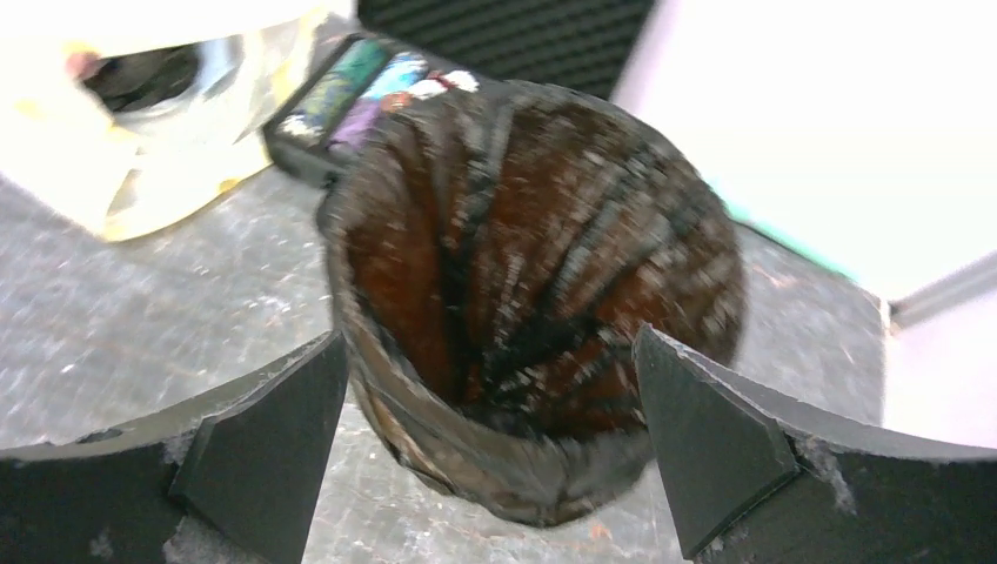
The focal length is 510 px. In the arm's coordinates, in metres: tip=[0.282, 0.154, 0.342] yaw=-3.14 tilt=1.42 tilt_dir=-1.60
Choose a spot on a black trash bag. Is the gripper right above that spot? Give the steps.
Black trash bag: pixel (528, 228)
Going straight down, the gripper lands at: (452, 423)
Error right in the image: about 0.058 m
Error up in the image: about 0.166 m
Image right, in the arm's axes = (cos(yaw), sin(yaw)) = (cos(-3.14), sin(-3.14)) = (-1.000, -0.002)
Image up, in the arm's axes = (-sin(yaw), cos(yaw)) = (0.002, -1.000)
Move = error right * image right + error up * image up = 0.058 * (-1.000, -0.002) + 0.166 * (0.002, -1.000) = (-0.058, -0.166) m
New position = tip + move = (0.282, 0.154) + (-0.058, -0.166) = (0.224, -0.012) m
Length of the move = sqrt((-0.058)^2 + (-0.166)^2) = 0.176 m
Lined up (within 0.02 m)? 0.176 >= 0.02, so no
